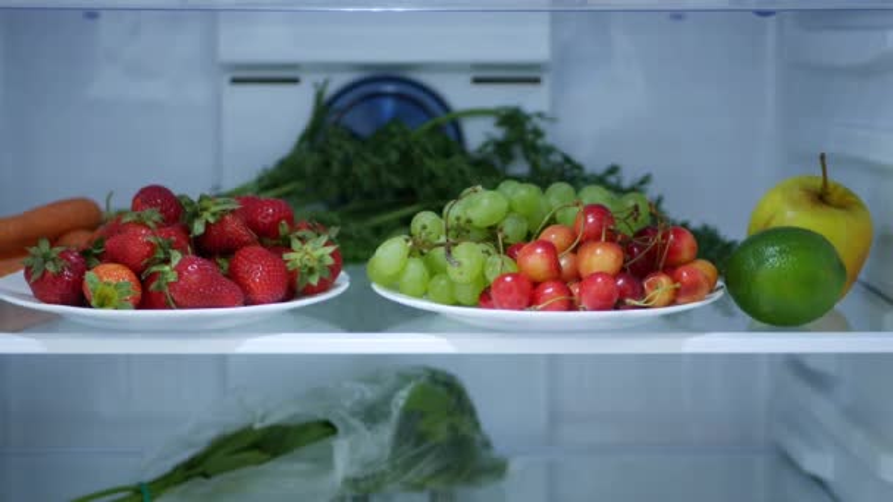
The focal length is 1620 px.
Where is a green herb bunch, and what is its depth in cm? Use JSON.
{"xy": [422, 173], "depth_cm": 111.9}
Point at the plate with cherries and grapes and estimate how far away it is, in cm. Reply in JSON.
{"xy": [545, 262], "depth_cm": 88.4}
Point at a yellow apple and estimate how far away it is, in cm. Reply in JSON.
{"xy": [820, 216], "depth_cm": 97.8}
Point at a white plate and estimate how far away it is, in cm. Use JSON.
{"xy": [548, 317], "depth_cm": 86.5}
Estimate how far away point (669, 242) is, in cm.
91.6
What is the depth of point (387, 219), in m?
1.11
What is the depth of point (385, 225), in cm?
112.2
